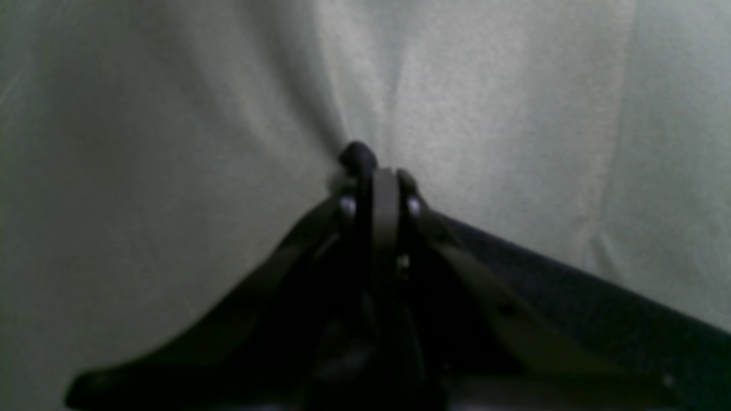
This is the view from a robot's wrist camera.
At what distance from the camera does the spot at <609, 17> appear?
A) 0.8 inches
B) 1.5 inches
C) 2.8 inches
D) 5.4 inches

D

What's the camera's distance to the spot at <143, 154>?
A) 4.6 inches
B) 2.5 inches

A

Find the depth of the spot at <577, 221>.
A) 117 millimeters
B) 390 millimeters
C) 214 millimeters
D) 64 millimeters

A

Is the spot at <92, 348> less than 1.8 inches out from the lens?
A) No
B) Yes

A

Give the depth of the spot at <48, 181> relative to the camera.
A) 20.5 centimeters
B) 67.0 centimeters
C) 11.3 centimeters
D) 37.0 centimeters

C

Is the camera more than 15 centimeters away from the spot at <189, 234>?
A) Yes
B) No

B

